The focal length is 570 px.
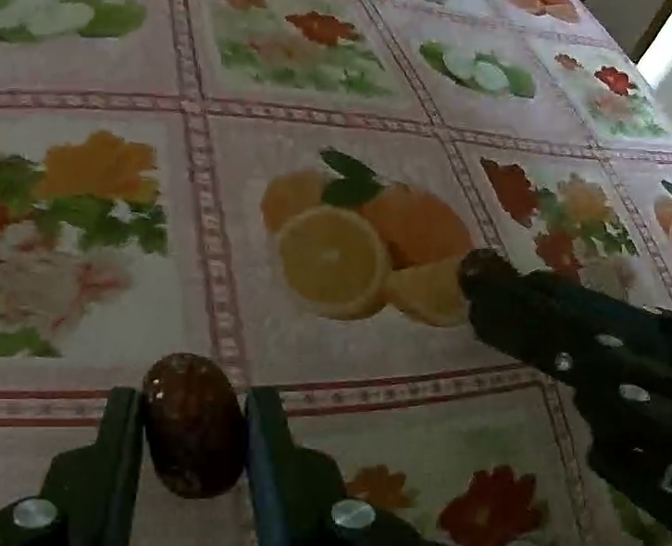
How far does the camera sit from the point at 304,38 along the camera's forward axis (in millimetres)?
270

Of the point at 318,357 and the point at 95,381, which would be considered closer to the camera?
the point at 95,381

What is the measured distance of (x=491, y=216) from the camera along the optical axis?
24.6 centimetres

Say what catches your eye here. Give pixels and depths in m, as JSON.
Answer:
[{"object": "tablecloth", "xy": [292, 65], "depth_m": 0.253}]

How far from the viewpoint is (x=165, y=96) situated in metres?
0.21

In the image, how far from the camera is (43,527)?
6.2cm

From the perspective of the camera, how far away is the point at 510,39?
364 mm

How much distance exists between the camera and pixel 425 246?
0.22m

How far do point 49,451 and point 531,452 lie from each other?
155 mm

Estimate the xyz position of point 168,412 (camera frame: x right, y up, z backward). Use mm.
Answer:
(-31, -27, -103)

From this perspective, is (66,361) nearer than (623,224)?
Yes

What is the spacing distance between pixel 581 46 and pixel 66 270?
408 mm

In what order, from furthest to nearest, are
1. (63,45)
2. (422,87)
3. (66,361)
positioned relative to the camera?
(422,87) > (63,45) > (66,361)

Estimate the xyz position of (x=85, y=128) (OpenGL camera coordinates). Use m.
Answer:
(-0.089, 0.053, -0.188)

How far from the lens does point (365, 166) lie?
0.758 feet

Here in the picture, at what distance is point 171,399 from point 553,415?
0.497 feet

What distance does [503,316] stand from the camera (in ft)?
0.54

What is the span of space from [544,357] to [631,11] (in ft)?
5.28
